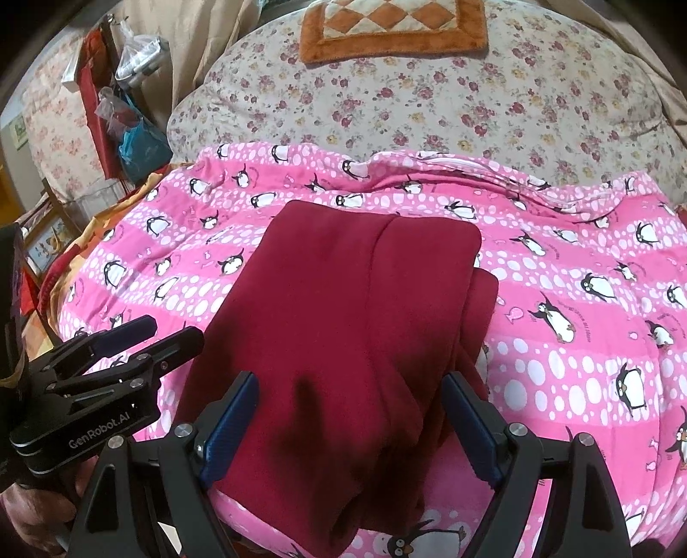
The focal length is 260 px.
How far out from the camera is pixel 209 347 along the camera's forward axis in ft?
0.594

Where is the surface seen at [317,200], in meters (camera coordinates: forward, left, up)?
(0.456, 0.052, 0.190)

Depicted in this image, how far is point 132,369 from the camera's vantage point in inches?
3.67

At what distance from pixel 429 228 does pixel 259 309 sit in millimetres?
136

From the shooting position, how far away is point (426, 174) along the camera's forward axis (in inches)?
15.36

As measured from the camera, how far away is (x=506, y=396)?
15.6cm

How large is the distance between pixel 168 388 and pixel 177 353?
0.137 metres

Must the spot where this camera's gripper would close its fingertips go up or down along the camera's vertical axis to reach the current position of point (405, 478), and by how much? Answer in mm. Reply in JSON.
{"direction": "down", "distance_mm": 55}

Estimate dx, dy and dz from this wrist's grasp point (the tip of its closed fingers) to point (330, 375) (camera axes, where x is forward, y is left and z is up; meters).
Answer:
(0.013, 0.010, -0.003)

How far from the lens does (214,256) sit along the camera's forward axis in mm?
352

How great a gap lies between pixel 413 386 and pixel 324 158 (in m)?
0.441

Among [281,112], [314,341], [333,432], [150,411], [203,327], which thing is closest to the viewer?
[150,411]

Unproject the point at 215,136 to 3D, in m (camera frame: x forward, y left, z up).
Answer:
(0.552, 0.357, 0.460)

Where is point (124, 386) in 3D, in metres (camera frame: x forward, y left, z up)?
(0.078, 0.093, -0.034)

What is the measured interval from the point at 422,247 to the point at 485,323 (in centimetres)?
7.1

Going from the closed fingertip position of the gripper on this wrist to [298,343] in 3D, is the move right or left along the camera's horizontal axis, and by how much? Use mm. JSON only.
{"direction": "left", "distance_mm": 30}

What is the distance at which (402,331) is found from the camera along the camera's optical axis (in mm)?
142

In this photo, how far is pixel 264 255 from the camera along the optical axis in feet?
0.726

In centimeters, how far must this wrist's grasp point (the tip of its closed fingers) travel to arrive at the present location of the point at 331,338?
3.3

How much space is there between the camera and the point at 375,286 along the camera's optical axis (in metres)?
0.167

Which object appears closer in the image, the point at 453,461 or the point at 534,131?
the point at 453,461

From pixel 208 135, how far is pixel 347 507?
83.1 centimetres

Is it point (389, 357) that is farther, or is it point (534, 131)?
point (534, 131)

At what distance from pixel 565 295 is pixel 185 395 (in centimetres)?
36.8

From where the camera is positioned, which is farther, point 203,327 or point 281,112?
point 281,112

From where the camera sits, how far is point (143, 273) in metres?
0.379

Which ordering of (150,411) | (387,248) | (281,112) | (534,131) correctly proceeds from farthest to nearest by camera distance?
(281,112), (534,131), (387,248), (150,411)
